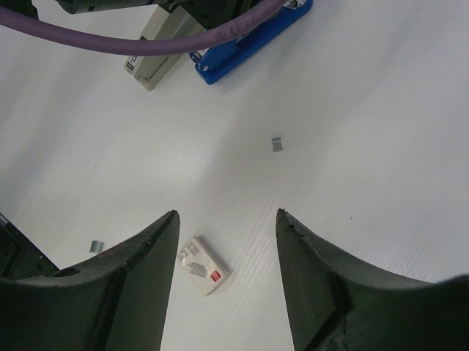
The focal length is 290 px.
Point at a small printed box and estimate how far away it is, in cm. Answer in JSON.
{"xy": [204, 270], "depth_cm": 28.7}
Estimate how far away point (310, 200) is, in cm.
28.4
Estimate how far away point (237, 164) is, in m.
0.312
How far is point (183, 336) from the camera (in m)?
0.299
